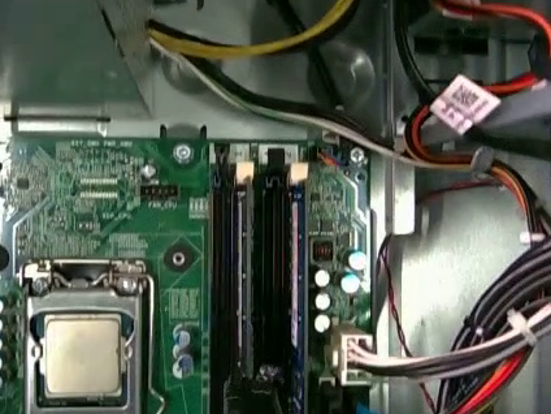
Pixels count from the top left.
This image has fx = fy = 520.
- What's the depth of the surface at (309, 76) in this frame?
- 0.230 metres
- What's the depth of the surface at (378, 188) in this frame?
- 0.232 metres
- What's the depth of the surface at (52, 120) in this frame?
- 0.205 metres
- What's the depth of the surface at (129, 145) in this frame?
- 0.207 metres
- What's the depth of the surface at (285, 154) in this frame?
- 0.216 metres
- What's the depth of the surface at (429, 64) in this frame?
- 0.234 metres
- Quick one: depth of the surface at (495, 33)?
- 0.232 metres
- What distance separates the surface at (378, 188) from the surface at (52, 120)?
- 0.143 metres
